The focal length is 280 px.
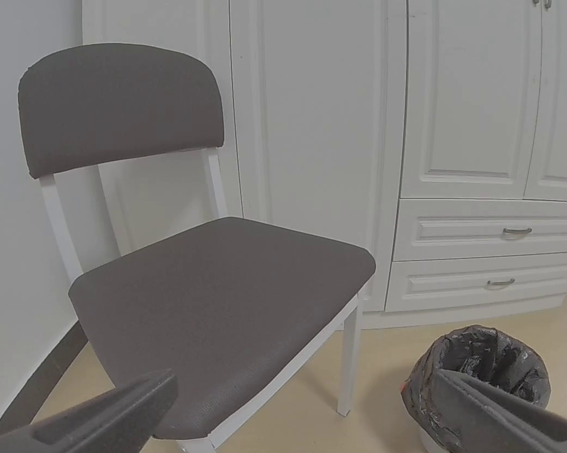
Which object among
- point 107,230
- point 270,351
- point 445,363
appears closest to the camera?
point 270,351

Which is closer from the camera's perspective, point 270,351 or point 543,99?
point 270,351

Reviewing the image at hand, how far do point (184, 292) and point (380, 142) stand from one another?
537 mm

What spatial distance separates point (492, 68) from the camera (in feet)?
1.757

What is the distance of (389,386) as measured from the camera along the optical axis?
64.9cm

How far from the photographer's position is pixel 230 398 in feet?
0.722

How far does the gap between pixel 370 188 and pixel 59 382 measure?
1.067 meters

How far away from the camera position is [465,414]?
2.40 inches

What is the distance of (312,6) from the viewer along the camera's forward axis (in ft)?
1.732

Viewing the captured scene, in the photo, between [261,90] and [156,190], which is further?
[156,190]

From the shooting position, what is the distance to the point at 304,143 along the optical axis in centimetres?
64.9

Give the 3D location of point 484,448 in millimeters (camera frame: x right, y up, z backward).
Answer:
(52, -58, -50)

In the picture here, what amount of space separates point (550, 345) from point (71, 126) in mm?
1353

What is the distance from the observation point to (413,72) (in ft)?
1.855

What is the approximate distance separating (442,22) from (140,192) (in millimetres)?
863

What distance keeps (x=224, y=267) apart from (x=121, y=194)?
49.0cm

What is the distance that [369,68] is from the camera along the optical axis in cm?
57.2

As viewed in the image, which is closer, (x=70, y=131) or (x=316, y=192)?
(x=70, y=131)

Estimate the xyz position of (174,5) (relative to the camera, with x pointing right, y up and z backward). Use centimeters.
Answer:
(-25.9, 51.4, -53.9)

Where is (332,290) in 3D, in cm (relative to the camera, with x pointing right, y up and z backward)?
(6.1, -8.2, -35.0)

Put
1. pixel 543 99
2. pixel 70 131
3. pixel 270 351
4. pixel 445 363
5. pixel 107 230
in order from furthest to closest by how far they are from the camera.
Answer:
pixel 107 230
pixel 543 99
pixel 445 363
pixel 70 131
pixel 270 351

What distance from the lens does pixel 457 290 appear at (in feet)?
2.557

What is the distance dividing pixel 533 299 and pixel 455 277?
0.397m
